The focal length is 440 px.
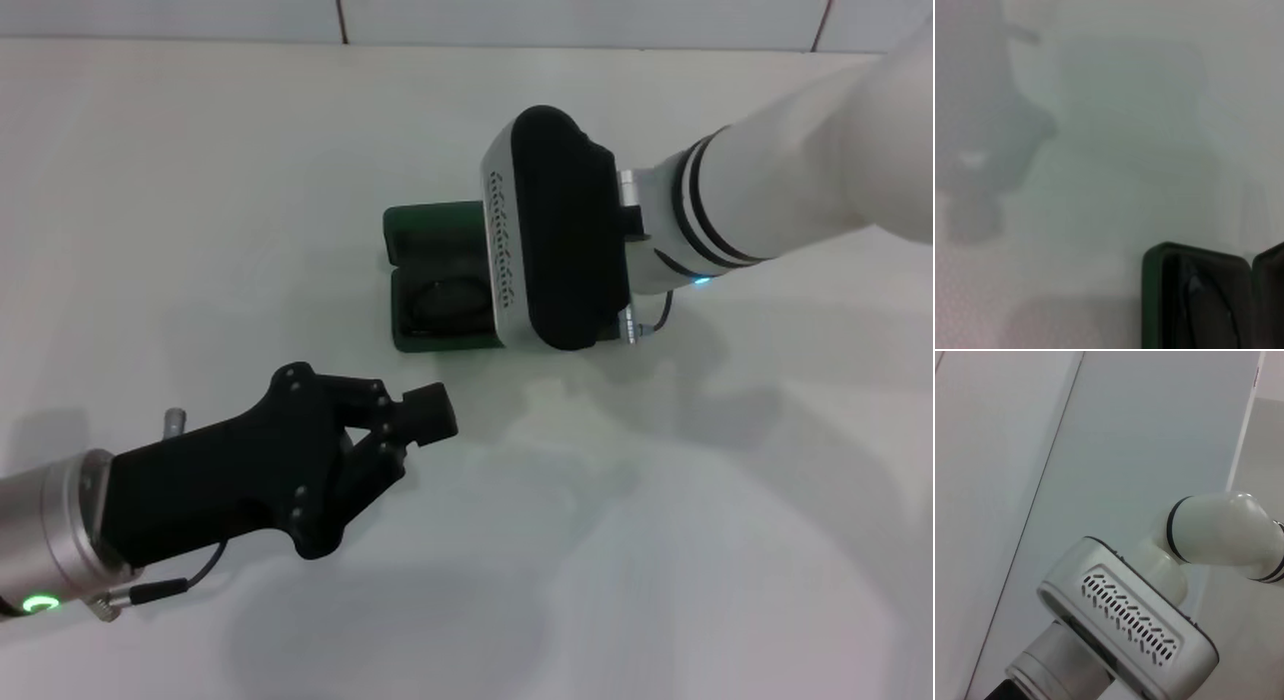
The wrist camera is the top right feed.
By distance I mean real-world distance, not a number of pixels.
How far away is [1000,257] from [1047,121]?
74mm

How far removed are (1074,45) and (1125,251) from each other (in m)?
0.12

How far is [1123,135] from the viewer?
9.87 inches

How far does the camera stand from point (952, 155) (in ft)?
0.65

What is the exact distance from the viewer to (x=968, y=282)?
182 millimetres

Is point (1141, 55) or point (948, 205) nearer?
point (948, 205)

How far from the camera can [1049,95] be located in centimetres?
23.4

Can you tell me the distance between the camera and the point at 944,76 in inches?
8.19

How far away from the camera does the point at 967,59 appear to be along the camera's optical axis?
0.22 m

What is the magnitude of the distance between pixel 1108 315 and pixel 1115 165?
0.258 ft

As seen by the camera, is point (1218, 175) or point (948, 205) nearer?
point (948, 205)

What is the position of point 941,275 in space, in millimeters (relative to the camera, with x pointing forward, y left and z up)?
(177, 67, -40)

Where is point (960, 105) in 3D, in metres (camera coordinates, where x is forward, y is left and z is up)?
(0.207, 0.069, 0.032)

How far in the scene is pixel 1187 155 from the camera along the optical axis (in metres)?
0.27

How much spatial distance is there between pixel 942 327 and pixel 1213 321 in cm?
11.6

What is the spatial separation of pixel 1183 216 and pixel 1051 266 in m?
0.09

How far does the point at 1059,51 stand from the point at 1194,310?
154 millimetres

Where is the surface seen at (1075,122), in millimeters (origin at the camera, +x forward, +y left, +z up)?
(236, 18, 28)

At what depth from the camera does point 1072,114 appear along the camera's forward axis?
0.24 metres

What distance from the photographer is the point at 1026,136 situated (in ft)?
0.71
